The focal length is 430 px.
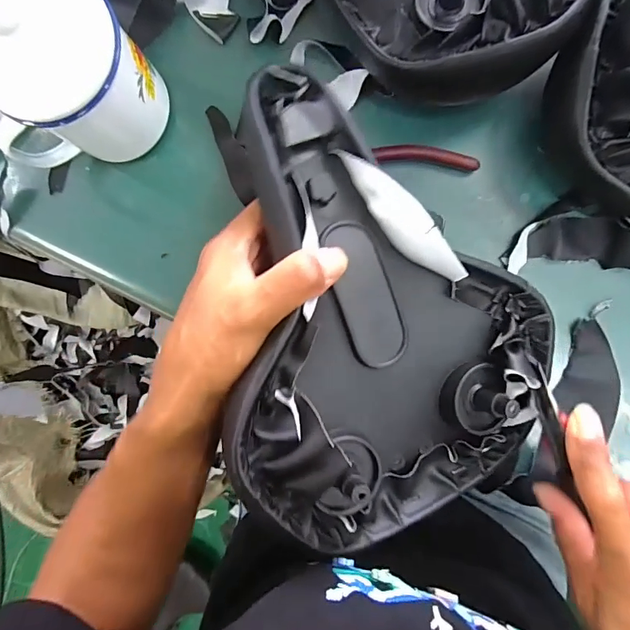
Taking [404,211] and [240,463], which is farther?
[404,211]

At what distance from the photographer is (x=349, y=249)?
0.217 metres

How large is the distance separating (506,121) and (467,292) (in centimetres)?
14.1

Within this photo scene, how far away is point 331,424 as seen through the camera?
0.229m

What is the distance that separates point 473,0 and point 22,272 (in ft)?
1.419

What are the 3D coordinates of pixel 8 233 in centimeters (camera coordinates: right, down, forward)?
(-23.9, -6.4, 33.0)

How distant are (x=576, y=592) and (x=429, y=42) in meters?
0.304

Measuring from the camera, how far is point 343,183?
219 mm

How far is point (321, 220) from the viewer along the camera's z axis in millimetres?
216

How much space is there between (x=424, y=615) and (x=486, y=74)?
28.0 centimetres

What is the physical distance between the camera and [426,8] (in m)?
0.240

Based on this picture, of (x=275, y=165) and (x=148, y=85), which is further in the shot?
(x=148, y=85)

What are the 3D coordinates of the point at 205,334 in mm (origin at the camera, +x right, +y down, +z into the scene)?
(-49, 9, 193)

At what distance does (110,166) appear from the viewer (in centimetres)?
32.6

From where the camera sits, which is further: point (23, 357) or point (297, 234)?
point (23, 357)

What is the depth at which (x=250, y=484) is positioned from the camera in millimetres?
190

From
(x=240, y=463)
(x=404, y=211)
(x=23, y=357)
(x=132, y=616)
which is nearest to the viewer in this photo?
(x=240, y=463)

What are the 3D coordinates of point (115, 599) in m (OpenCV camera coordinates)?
(-0.114, 0.163, 0.249)

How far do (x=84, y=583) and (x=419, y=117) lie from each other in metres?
0.358

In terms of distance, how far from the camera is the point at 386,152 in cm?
28.1

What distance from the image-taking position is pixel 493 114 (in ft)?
0.945

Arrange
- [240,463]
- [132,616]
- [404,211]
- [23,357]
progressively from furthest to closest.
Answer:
[23,357] → [132,616] → [404,211] → [240,463]

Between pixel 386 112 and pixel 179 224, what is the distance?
0.587 ft
